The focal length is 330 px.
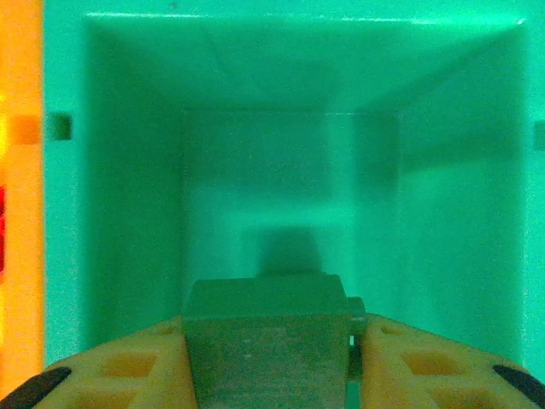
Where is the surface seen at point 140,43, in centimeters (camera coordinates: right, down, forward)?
(-3.8, -4.7, 9.5)

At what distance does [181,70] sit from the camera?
0.11m

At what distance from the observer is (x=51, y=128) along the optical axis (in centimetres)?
8.1

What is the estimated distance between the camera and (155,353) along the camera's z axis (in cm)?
6.9

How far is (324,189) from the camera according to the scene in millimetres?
152

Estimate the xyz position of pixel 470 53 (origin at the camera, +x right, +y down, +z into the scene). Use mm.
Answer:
(61, -48, 102)

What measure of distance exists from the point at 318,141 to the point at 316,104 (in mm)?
16

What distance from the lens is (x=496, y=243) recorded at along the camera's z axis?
0.10 meters

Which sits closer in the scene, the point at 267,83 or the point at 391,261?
the point at 267,83

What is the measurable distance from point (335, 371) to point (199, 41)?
9.7cm

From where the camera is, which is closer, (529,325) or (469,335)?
(529,325)

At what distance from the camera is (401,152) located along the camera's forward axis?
15.2 cm

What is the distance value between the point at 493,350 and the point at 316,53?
10.8 centimetres

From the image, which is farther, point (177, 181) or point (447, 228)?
point (177, 181)

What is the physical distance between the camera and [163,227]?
0.13m

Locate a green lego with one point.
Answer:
(264, 311)

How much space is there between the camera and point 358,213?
0.15 m

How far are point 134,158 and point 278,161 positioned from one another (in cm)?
6.4
